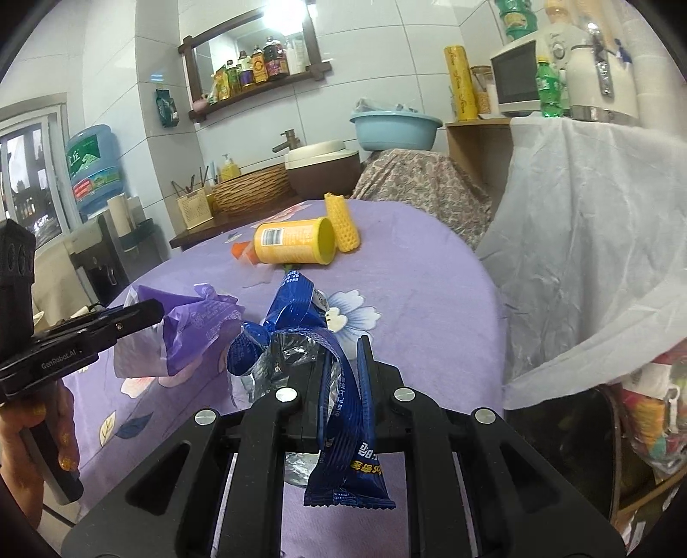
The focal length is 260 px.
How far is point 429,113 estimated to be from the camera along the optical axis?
1.041 meters

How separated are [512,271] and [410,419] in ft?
2.245

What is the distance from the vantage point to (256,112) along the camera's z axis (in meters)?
1.082

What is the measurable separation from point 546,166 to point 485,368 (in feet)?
1.634

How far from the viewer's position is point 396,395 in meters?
0.078

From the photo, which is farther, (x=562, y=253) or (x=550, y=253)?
(x=550, y=253)

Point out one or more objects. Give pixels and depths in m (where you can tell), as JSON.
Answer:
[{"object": "dark bin", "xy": [558, 434]}, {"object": "white plastic sheet", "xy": [580, 258]}, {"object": "purple bag", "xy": [198, 331], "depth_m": 0.186}, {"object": "twisted blue wrapper", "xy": [344, 382], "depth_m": 0.097}]

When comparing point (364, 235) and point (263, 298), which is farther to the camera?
point (364, 235)

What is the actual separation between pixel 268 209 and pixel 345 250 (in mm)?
594

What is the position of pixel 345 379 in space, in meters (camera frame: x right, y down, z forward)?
(0.001, 0.040, 0.098)

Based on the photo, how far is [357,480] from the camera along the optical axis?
0.074 m

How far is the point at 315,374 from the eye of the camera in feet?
0.294

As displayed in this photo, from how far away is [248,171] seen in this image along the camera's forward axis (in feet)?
4.071

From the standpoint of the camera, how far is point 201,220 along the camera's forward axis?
3.478 feet

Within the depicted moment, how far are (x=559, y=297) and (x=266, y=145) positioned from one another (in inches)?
52.45

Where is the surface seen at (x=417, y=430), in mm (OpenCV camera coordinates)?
(20, 42, 62)

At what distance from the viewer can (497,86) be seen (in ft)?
2.082
